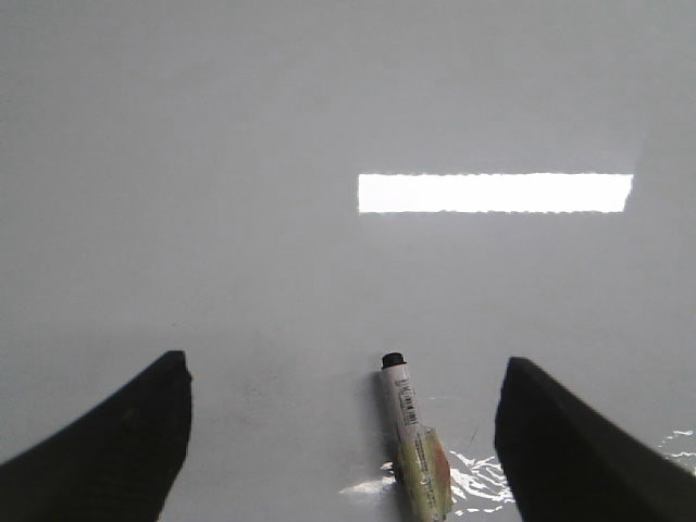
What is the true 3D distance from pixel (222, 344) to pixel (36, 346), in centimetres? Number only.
11.2
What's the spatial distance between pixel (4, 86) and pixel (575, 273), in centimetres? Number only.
42.8
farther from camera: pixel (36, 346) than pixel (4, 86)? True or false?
false
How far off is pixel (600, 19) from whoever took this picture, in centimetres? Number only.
44.2
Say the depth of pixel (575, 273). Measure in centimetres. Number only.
37.7
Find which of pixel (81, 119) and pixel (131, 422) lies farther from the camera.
pixel (81, 119)
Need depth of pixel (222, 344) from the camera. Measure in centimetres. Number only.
34.4
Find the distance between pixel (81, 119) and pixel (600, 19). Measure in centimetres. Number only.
41.2
